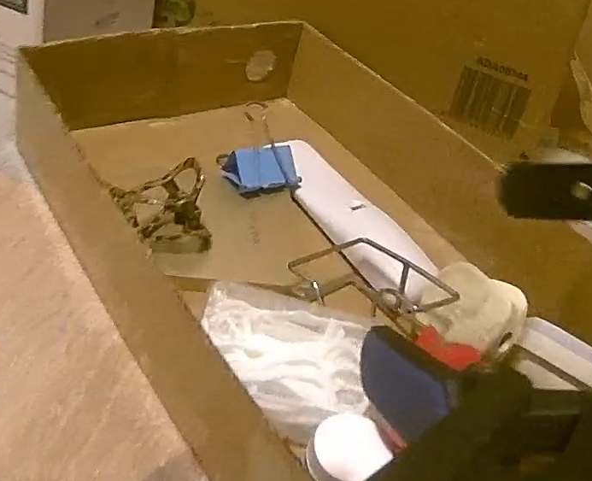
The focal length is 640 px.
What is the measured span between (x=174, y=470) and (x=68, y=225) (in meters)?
0.134

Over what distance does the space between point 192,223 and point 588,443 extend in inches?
10.44

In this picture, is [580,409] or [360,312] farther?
[360,312]

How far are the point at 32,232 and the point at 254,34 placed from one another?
209 millimetres

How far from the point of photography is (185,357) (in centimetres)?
22.1

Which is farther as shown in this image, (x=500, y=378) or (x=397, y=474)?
(x=500, y=378)

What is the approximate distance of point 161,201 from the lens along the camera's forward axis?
0.330 m

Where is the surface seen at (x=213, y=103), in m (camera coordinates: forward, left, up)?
(0.435, 0.056, 0.095)

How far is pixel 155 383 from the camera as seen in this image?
0.830 ft

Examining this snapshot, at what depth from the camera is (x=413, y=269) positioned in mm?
330

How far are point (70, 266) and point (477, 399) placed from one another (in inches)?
9.65

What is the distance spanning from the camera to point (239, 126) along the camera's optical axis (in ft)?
1.407

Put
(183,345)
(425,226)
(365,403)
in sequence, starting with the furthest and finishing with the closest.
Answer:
(425,226) → (365,403) → (183,345)

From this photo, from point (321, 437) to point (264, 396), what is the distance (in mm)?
32

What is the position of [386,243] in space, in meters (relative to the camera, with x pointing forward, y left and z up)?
(0.344, -0.049, -0.002)

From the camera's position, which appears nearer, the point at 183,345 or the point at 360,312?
the point at 183,345

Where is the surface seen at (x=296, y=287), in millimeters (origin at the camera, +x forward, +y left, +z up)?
(324, -1, -24)

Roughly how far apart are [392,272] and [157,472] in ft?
0.530

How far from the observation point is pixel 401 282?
32.9 cm

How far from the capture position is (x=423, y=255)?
0.342 m

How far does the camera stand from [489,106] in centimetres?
45.4

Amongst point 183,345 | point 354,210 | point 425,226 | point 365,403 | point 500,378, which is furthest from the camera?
point 425,226

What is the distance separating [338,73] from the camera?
0.425 m
